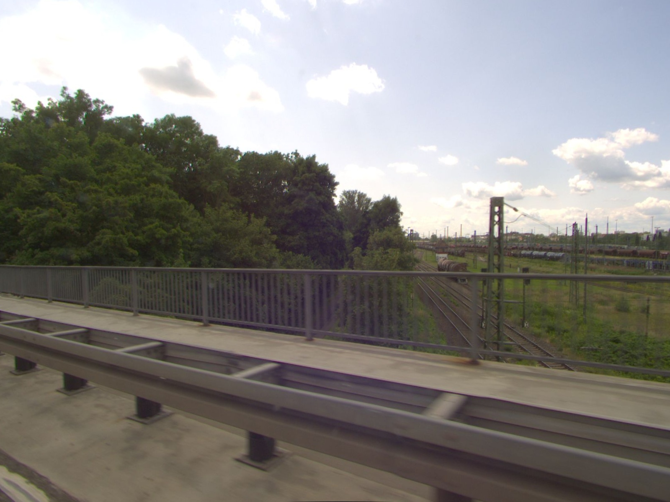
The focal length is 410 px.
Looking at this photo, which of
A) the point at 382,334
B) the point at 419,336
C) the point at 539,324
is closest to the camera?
the point at 382,334

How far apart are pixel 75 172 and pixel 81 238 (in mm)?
6511

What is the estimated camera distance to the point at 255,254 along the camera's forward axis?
3194 centimetres

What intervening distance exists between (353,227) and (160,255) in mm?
51062

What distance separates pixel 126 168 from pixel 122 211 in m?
6.93

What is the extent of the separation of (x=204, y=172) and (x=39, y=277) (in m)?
37.4

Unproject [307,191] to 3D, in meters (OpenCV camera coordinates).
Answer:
(-3.56, -7.41, 53.50)

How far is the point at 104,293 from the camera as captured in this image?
31.2ft

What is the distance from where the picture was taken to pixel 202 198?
56.1 m

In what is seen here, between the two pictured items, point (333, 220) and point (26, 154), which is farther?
point (333, 220)

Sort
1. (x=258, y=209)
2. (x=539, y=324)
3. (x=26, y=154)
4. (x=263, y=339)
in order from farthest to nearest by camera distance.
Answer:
(x=258, y=209) > (x=539, y=324) > (x=263, y=339) > (x=26, y=154)

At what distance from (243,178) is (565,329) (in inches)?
1674

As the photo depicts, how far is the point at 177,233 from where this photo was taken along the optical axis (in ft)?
80.0

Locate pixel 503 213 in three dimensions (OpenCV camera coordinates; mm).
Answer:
(5781, -1248, 14120)

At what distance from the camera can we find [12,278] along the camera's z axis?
13.6 m

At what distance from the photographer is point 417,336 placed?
38.7 m

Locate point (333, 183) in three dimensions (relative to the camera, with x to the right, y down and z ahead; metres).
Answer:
(-0.26, -9.42, 59.31)

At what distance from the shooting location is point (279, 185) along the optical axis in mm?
58629

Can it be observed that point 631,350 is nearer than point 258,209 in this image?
Yes

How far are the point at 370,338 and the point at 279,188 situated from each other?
37339mm

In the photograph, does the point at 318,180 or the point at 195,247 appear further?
the point at 318,180

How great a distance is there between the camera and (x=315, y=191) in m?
53.8

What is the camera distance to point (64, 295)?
10.9 m
